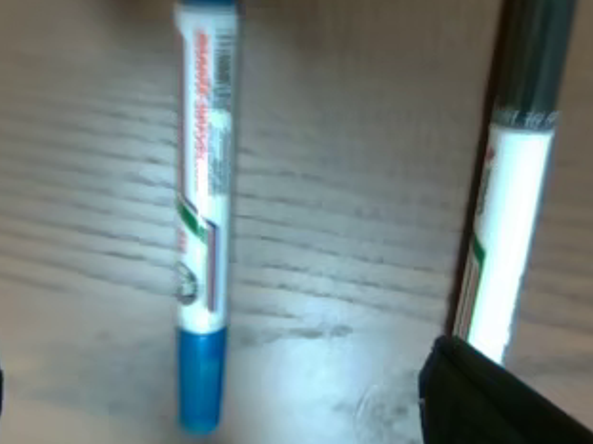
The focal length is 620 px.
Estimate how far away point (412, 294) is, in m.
0.188
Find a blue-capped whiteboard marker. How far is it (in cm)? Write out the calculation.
Position in the image: (206, 12)
Edge pixels: (176, 201), (229, 201)
Span in pixels = 229 - 176 = 53 px
Physical span: about 1.4 cm
Distance = focal length * physical span / span in pixels = 620 * 1.4 / 53 = 16.4 cm
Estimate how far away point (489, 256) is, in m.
0.168
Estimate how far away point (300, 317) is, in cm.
19.4
